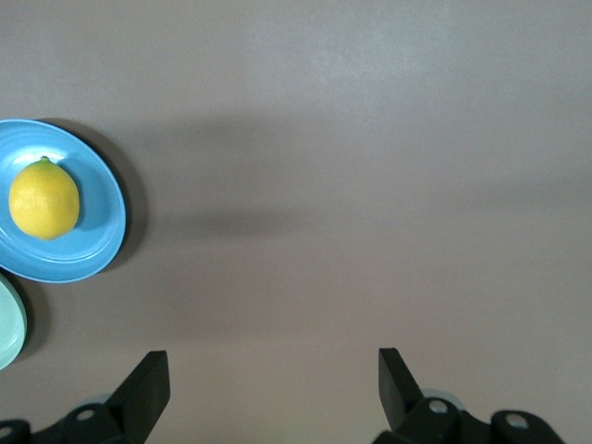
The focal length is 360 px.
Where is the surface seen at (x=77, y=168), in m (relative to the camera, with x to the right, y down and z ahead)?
(-0.258, -0.064, 0.415)

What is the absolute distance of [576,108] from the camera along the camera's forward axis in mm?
402

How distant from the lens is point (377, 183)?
0.430 meters

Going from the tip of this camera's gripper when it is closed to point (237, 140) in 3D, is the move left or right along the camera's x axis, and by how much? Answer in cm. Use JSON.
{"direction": "left", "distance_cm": 5.9}

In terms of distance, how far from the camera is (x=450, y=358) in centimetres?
51.7

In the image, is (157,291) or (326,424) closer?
(157,291)

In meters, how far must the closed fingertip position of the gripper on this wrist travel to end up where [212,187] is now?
0.301

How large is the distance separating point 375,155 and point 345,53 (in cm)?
11.7

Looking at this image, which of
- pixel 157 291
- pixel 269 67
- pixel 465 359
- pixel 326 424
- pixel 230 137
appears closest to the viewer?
pixel 269 67

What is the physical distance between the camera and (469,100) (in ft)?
1.308

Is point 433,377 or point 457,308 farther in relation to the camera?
point 433,377

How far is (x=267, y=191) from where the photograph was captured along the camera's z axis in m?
0.433

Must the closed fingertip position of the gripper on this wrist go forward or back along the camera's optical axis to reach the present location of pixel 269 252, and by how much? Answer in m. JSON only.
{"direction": "forward", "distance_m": 0.296}

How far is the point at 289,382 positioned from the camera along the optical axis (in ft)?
1.740

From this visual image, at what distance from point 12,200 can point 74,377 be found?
0.301 m

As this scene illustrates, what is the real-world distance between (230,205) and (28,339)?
1.182ft

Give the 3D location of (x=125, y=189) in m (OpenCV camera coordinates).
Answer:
(-0.209, -0.042, 0.431)

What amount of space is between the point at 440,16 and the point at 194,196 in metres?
0.337

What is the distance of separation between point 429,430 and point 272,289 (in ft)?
1.282

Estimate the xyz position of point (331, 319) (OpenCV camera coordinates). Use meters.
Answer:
(0.046, 0.133, 0.494)

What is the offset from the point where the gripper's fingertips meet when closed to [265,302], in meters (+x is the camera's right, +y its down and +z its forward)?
(-0.034, 0.046, 0.321)

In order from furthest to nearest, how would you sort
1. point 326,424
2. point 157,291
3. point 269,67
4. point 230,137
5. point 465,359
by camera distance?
point 326,424, point 465,359, point 157,291, point 230,137, point 269,67

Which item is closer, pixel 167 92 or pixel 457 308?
pixel 167 92

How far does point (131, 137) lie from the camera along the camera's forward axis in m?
0.410

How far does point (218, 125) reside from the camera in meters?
0.407

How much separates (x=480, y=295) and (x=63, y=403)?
2.083ft

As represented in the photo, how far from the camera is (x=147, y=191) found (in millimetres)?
432
